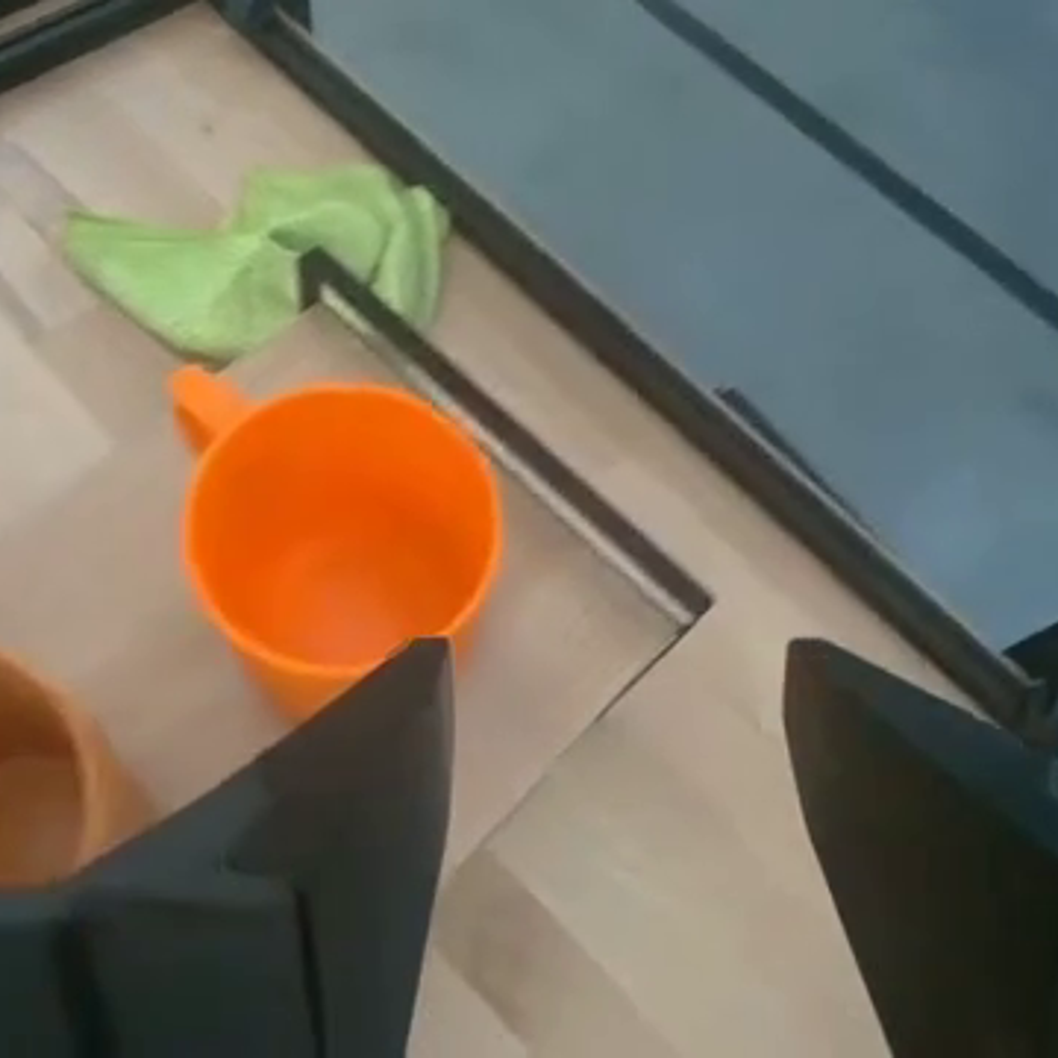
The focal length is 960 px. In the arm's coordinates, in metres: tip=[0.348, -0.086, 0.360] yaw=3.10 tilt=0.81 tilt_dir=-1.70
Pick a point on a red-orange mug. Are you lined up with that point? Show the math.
Red-orange mug: pixel (339, 545)
Going straight down, the gripper lands at: (486, 913)
Offset right in the picture ≈ -0.061 m
Offset up in the picture ≈ 0.105 m
Picture right, in the arm's axes = (cos(yaw), sin(yaw)) = (cos(3.10), sin(3.10)) = (-0.999, 0.042)
Picture up, in the arm's axes = (-sin(yaw), cos(yaw)) = (-0.042, -0.999)
Move = offset right × picture right + offset up × picture up = -0.061 × (-0.999, 0.042) + 0.105 × (-0.042, -0.999) = (0.057, -0.107) m
Goal = tip + move = (0.348, -0.086) + (0.057, -0.107) = (0.405, -0.193) m
Length of the move = √(0.057² + (-0.107)²) = 0.121 m
Lined up (within 0.02 m)? 0.121 ≥ 0.02, so no
